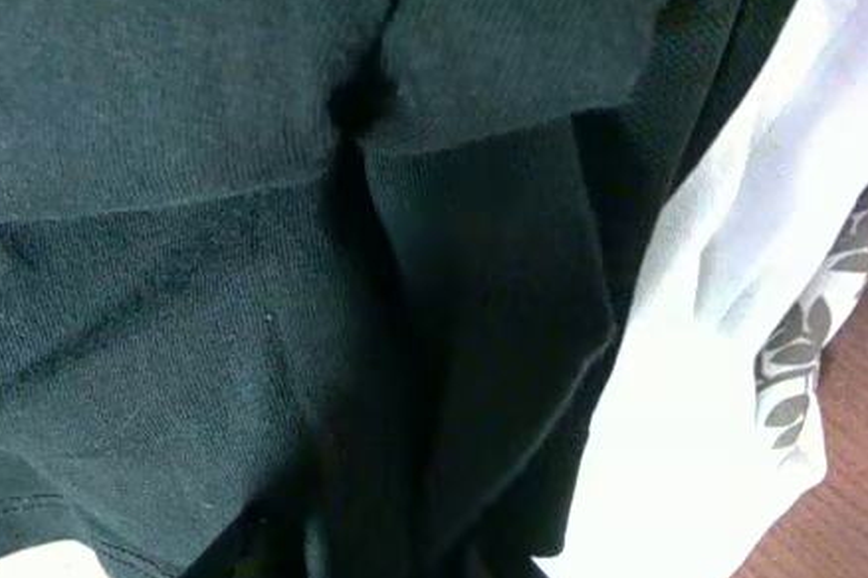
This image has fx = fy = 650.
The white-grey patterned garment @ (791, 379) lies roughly 0.100 m from the fingertips.
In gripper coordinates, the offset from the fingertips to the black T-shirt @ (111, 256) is 0.030 m to the left, 0.043 m up and 0.007 m forward.
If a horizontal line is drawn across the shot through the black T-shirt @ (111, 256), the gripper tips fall below it.
